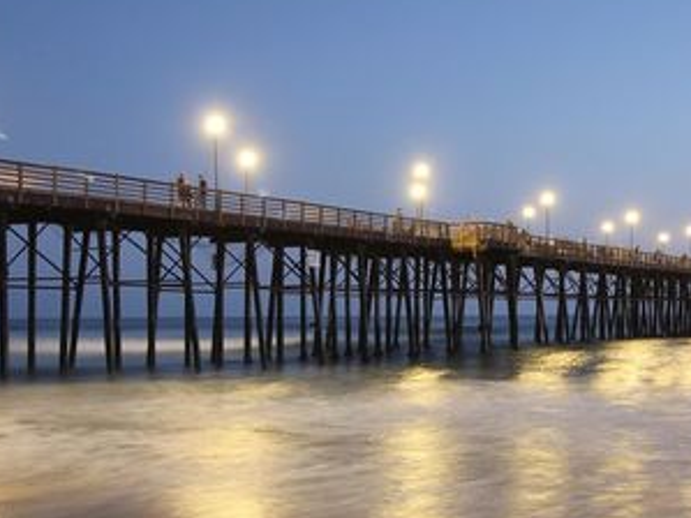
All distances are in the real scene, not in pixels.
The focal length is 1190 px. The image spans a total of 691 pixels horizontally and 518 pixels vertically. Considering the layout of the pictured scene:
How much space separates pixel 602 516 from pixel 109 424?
1075 centimetres

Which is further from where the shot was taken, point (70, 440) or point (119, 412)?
point (119, 412)

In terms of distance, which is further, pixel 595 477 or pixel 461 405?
pixel 461 405

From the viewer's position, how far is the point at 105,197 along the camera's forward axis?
2973 centimetres

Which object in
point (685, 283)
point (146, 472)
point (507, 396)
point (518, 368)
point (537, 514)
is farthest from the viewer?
point (685, 283)

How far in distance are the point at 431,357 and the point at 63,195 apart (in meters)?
20.9

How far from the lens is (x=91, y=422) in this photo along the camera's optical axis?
68.0 feet

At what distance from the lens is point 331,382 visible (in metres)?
30.9

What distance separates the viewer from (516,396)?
27.4 m

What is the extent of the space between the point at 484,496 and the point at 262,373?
69.7ft

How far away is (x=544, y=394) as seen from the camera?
2805cm

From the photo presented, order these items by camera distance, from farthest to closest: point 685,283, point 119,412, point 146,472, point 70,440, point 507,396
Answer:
point 685,283
point 507,396
point 119,412
point 70,440
point 146,472

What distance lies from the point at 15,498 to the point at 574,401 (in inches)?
627

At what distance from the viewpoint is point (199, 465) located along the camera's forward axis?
15.3 meters

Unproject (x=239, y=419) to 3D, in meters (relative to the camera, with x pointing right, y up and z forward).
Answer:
(-1.92, -2.90, 21.38)

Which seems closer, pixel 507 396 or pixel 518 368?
pixel 507 396

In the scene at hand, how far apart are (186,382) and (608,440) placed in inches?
562

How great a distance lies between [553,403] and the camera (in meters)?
25.6

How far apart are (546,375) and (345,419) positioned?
14.6 m

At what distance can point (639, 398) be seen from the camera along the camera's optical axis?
87.2 ft

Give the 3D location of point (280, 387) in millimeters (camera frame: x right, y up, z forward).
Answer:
(-1592, -3160, 29209)

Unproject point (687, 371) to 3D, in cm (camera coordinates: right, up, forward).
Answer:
(1073, -352, 3726)

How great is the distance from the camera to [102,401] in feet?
82.2
